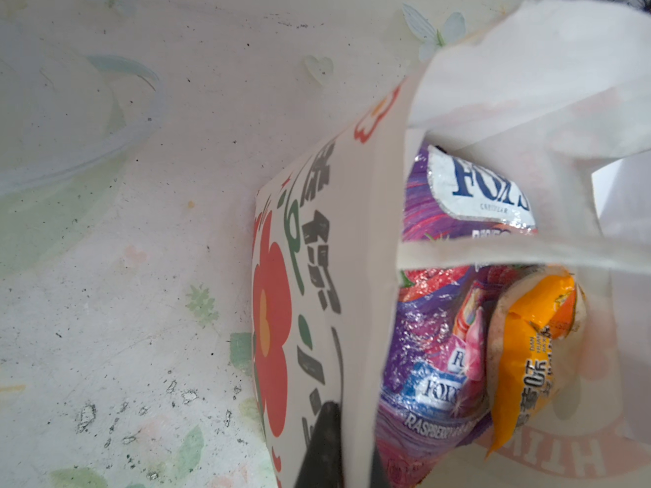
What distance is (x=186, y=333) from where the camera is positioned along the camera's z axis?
0.29 metres

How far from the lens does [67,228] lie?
27.3 centimetres

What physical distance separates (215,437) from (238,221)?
173mm

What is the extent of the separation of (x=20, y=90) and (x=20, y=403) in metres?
0.22

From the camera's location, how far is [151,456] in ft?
0.90

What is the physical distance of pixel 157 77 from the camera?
308 millimetres

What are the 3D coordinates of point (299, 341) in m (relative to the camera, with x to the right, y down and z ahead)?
(-0.009, 0.033, 0.125)

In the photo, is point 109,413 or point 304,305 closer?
point 304,305

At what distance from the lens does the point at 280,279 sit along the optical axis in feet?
0.51

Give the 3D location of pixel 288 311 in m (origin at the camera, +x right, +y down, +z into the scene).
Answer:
(-0.015, 0.026, 0.140)

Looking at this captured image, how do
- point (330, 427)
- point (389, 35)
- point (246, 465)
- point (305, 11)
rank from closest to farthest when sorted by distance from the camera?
point (330, 427) → point (246, 465) → point (305, 11) → point (389, 35)

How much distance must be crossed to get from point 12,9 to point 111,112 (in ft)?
0.34

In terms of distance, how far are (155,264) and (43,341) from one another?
0.289 ft

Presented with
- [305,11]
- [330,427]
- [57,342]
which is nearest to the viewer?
[330,427]

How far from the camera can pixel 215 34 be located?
0.33 metres

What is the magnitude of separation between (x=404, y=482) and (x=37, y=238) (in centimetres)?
29.7

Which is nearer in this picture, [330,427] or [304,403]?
[330,427]

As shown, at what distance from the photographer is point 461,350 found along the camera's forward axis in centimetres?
13.7

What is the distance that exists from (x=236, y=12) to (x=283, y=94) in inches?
3.58

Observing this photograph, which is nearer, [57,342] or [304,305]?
[304,305]

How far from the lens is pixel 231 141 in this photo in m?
0.32

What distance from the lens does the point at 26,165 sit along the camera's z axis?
0.882ft

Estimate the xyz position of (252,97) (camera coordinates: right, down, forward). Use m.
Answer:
(-0.072, -0.138, 0.335)
